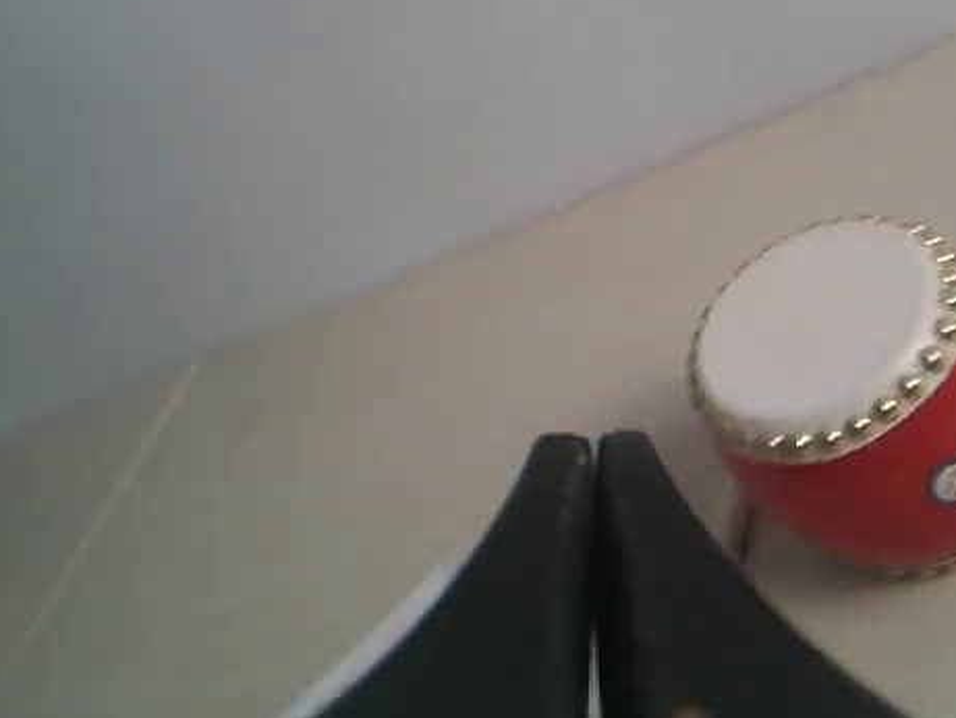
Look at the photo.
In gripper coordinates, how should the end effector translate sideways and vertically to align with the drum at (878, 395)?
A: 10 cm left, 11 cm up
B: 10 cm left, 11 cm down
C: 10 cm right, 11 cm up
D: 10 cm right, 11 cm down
D
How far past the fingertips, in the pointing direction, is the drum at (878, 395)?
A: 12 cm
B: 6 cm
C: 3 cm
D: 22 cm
D
